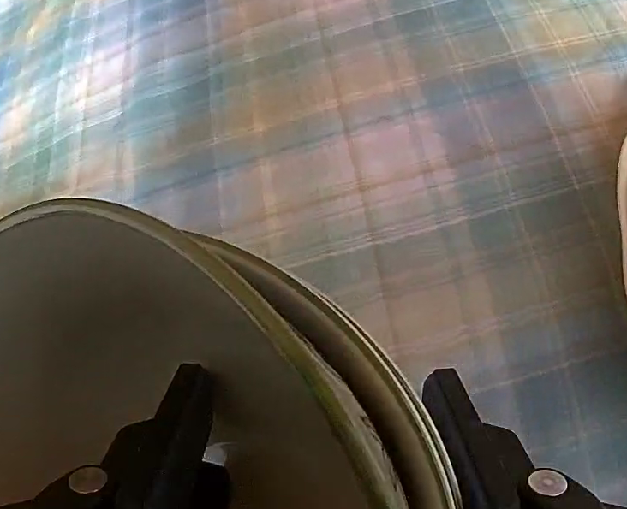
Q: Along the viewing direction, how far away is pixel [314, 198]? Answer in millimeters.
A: 245 millimeters
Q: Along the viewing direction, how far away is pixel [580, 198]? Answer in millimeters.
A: 208 millimeters
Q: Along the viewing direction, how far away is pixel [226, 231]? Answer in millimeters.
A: 253 millimeters
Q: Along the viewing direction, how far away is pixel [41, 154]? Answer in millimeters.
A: 314 millimeters
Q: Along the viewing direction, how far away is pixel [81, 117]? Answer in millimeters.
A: 313 millimeters
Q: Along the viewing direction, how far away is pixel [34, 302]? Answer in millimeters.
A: 103 millimeters
